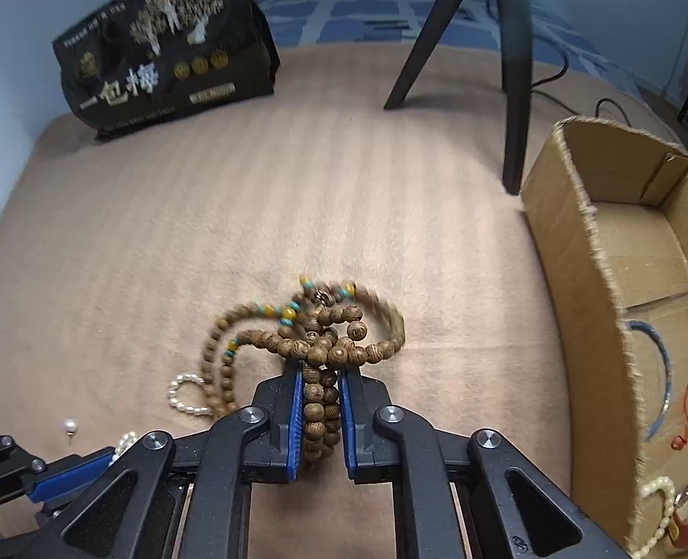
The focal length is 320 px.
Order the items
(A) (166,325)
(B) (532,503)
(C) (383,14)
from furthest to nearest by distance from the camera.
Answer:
(C) (383,14)
(A) (166,325)
(B) (532,503)

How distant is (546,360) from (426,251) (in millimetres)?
87

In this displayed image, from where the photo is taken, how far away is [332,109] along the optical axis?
0.231 m

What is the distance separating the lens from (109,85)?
8.14 inches

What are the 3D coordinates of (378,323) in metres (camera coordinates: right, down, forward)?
(0.016, 0.021, 0.147)

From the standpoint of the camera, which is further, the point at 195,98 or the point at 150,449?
the point at 195,98

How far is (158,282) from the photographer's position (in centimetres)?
17.3

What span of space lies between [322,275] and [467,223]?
3.48 inches

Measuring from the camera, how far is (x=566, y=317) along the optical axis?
0.123 m

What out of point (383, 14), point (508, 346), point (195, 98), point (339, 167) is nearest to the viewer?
point (508, 346)

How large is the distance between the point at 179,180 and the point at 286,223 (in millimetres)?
108

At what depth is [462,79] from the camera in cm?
24.1

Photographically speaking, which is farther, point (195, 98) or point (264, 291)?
point (195, 98)

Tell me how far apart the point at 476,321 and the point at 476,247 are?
0.043m

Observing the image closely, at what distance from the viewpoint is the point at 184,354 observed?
0.496 ft

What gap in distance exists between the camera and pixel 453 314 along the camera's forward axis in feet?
0.486

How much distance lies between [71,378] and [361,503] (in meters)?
0.199

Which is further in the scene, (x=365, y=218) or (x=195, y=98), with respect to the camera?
(x=195, y=98)

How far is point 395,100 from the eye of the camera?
22.2 cm

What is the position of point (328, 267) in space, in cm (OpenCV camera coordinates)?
(-0.8, -0.6, 16.6)

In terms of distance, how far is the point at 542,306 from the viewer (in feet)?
0.470

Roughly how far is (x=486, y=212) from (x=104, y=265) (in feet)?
0.870

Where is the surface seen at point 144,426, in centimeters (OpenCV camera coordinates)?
(-10.8, 8.2, 13.4)
